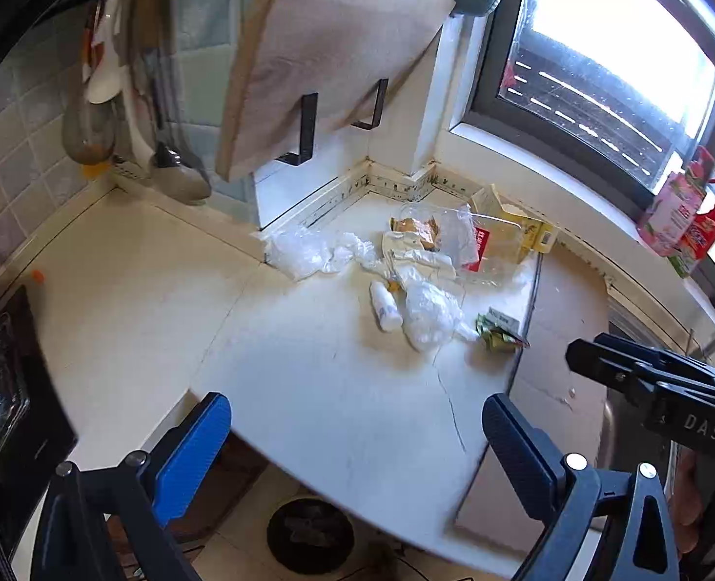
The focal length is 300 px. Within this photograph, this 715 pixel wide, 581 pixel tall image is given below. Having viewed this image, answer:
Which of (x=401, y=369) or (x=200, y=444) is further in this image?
(x=401, y=369)

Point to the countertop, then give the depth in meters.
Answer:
(334, 395), 0.278 meters

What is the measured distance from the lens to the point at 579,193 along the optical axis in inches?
16.85

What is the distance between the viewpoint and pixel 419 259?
0.354 meters

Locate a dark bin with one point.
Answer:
[310, 534]

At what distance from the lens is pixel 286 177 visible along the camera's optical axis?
0.348 m

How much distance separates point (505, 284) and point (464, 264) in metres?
0.094

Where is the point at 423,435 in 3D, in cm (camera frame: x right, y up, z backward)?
(6.4, -13.7, -25.9)

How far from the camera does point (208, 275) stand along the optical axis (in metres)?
0.358

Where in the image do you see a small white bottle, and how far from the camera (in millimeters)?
[385,304], 329 millimeters

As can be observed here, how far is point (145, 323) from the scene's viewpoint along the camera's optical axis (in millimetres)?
302

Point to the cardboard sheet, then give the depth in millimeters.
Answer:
(569,321), 360 millimeters

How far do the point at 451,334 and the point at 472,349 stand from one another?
3.8 centimetres

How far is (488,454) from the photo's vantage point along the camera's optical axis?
242mm

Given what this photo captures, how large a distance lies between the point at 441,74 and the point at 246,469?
935 millimetres

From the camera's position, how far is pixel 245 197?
329mm

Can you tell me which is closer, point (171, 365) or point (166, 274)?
point (171, 365)

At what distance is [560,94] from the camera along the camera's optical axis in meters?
0.423

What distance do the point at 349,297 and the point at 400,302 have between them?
0.201ft

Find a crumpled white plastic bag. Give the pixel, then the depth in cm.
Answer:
(301,253), 33.7 cm

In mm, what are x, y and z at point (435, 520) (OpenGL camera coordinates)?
(71, -204, -205)

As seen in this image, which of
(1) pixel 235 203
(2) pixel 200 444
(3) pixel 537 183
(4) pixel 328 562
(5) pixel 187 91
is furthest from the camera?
(4) pixel 328 562
